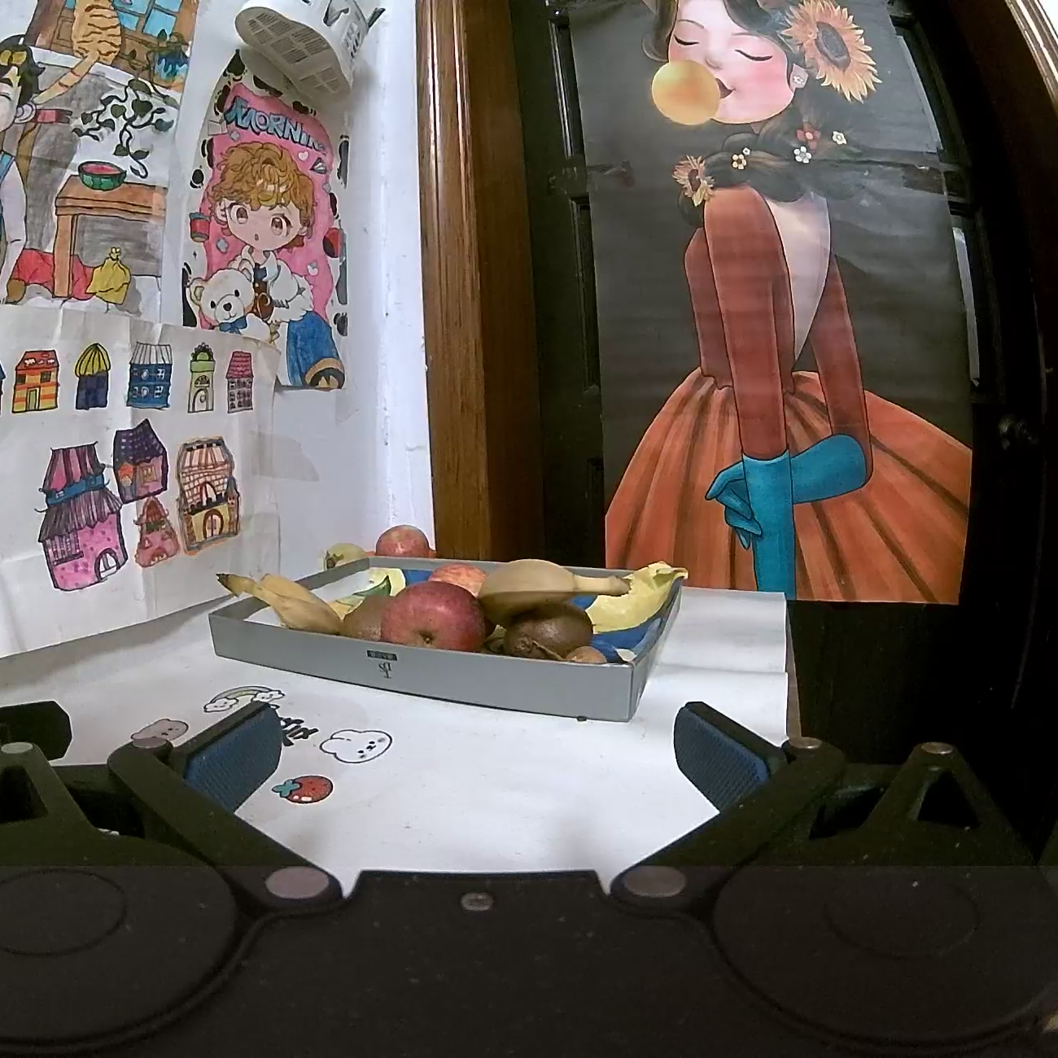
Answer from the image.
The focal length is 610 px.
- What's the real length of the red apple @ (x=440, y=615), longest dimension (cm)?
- I'd guess 6.7 centimeters.
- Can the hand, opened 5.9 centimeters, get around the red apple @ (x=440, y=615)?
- Yes.
